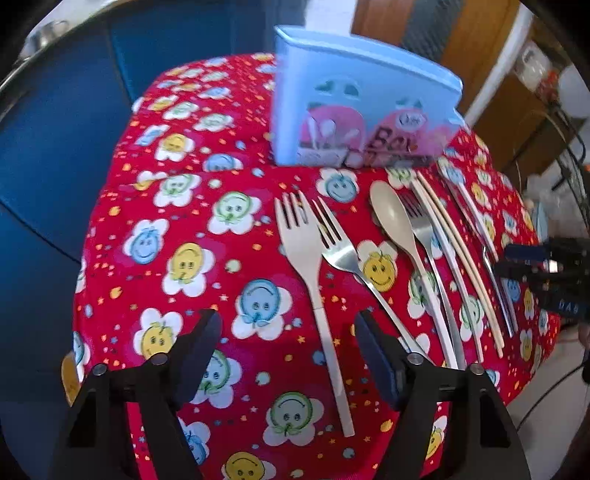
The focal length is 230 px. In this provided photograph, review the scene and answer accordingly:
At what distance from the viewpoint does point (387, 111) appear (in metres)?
0.134

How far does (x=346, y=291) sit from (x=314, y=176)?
97mm

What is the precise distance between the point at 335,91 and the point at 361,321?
14.1 centimetres

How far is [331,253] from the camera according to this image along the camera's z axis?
15.6 centimetres

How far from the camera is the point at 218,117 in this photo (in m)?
0.211

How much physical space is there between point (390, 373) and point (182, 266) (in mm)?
138

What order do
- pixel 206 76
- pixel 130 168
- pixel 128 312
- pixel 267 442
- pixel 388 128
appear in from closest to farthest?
pixel 267 442 → pixel 128 312 → pixel 388 128 → pixel 130 168 → pixel 206 76

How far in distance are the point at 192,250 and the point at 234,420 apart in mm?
116

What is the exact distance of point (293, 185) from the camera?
0.570ft

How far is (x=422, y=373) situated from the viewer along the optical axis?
62 millimetres

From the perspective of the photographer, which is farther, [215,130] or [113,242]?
[215,130]

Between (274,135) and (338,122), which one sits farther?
(274,135)

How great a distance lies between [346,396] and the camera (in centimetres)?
11.8

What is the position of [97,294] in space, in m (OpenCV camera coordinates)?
(-0.145, 0.032, 0.125)

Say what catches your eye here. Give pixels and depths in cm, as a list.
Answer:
- blue box (354,107): 13.2 cm

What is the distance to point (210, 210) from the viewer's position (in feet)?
0.530

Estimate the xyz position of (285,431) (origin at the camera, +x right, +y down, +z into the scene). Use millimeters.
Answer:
(-3, 108, 107)

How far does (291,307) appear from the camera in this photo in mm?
139
